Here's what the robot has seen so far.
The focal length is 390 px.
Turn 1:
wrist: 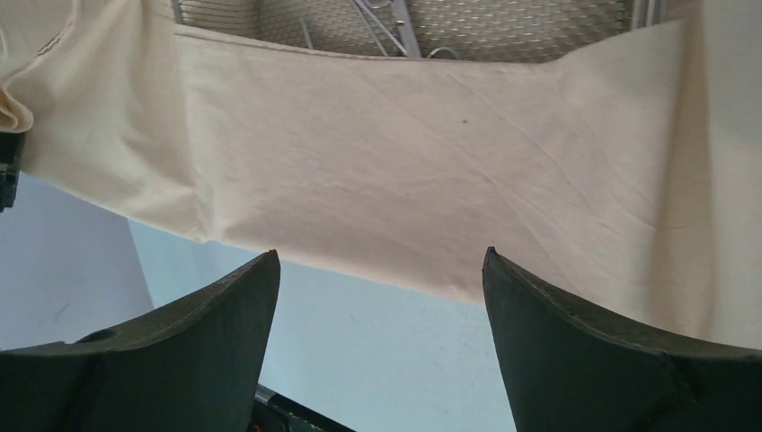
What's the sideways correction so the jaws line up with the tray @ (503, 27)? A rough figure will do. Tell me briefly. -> 81 mm to the right.
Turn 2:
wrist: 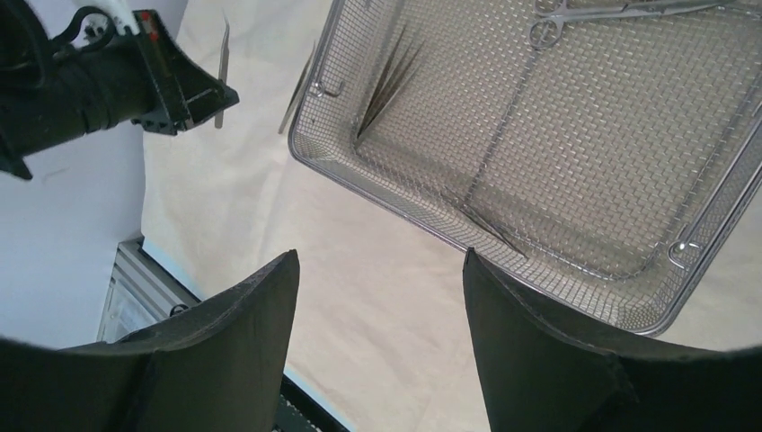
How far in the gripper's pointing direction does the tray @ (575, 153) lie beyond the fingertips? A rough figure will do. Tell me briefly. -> 159 mm.
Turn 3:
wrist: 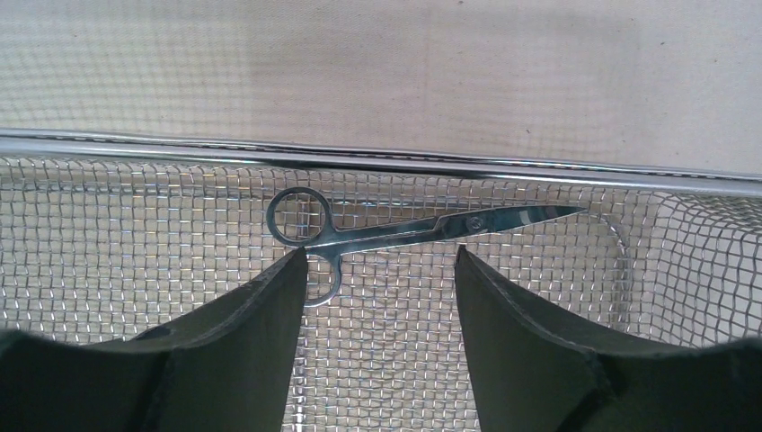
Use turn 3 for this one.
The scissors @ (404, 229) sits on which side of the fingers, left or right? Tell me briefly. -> From what I can see, right.
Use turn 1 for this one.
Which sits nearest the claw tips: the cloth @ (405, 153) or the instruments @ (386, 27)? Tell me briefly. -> The cloth is closer.
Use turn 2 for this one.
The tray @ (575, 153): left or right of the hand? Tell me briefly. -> The tray @ (575, 153)? right.
